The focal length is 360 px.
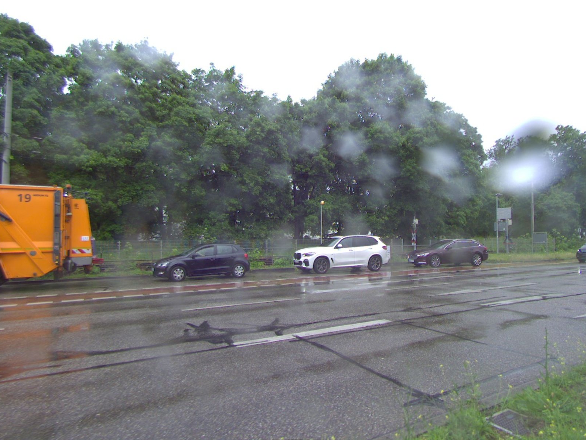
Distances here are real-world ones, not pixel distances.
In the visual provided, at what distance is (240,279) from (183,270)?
7.62 ft

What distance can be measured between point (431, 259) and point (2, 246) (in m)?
18.7

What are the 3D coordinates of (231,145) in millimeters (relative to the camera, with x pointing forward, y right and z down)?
(34723, -5879, -6851)

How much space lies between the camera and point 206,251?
14.9 meters

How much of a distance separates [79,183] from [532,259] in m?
31.7

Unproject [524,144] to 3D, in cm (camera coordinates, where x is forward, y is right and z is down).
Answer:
(6969, 4511, -1414)

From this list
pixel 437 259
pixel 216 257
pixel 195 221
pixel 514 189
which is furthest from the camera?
pixel 514 189

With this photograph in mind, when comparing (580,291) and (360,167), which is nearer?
(580,291)

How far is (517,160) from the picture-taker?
65862mm

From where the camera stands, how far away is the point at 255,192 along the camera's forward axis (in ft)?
111

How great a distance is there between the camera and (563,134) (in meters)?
59.5

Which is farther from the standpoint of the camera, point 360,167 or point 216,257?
point 360,167

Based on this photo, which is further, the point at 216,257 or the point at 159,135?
the point at 159,135

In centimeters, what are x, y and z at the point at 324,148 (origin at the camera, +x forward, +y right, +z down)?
(3542, 312, -676)

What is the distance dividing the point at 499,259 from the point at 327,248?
13.9 m

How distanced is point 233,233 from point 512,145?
5574 cm

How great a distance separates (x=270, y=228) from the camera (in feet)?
106

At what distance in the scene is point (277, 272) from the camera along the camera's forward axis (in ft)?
63.4

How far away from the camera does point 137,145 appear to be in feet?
84.8

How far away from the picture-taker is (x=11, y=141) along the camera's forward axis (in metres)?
25.3

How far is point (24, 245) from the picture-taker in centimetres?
1152

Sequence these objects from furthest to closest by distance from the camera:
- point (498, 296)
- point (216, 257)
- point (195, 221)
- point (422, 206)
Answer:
point (422, 206) > point (195, 221) > point (216, 257) > point (498, 296)

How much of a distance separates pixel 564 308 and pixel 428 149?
2984 centimetres
